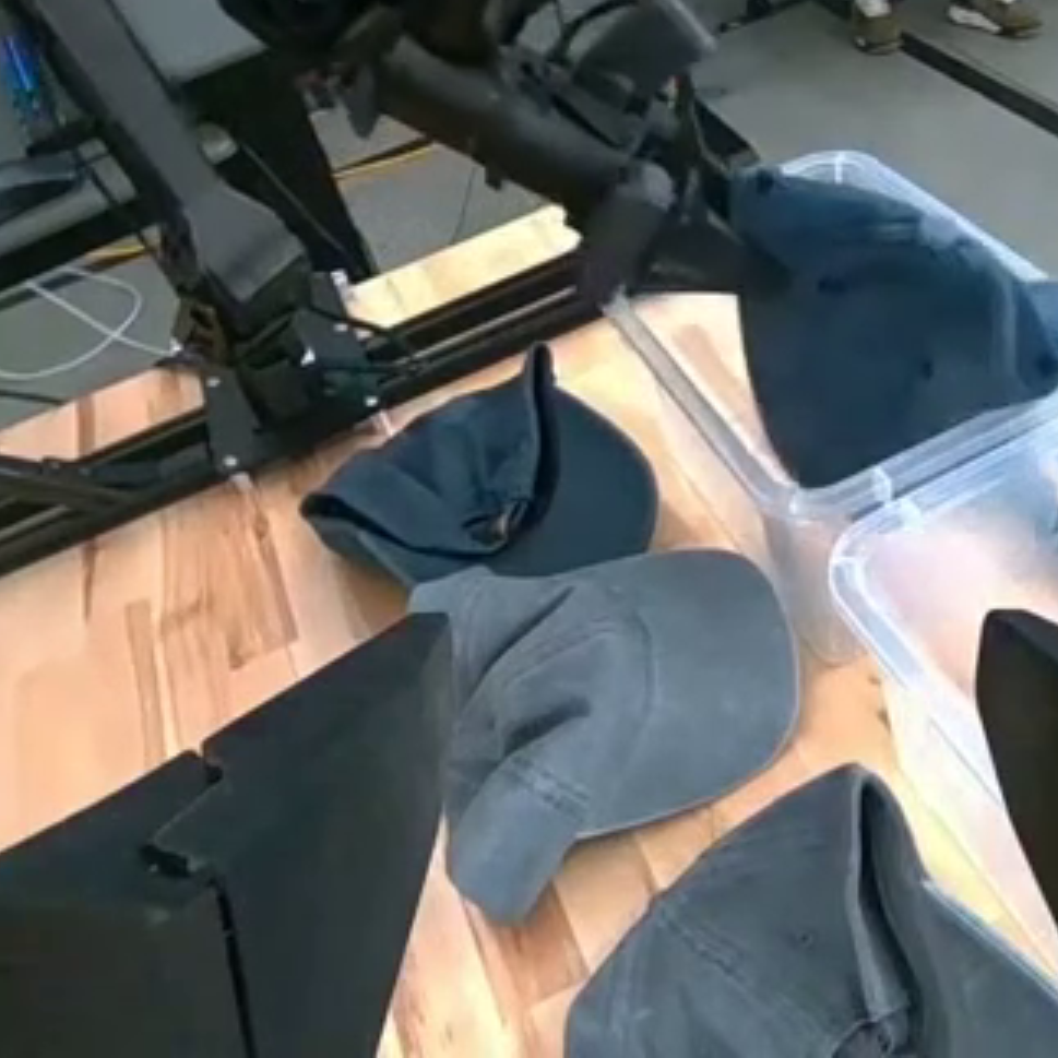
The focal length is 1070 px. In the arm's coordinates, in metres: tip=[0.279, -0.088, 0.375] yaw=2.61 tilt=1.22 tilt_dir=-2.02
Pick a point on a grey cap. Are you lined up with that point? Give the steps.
Grey cap: at (627, 660)
Going straight down, the gripper lands: below the image
Error right in the image: about -0.087 m
Error up in the image: about 0.256 m
Image right, in the arm's axes = (cos(yaw), sin(yaw)) = (cos(2.61), sin(2.61)) = (-0.862, 0.507)
Image up, in the arm's axes = (-sin(yaw), cos(yaw)) = (-0.507, -0.862)
Move = error right * image right + error up * image up = -0.087 * (-0.862, 0.507) + 0.256 * (-0.507, -0.862) = (-0.055, -0.265) m
New position = tip + move = (0.279, -0.088) + (-0.055, -0.265) = (0.224, -0.353) m
Distance to move = sqrt((-0.055)^2 + (-0.265)^2) = 0.271 m
Lined up (within 0.02 m)? 0.271 >= 0.02, so no
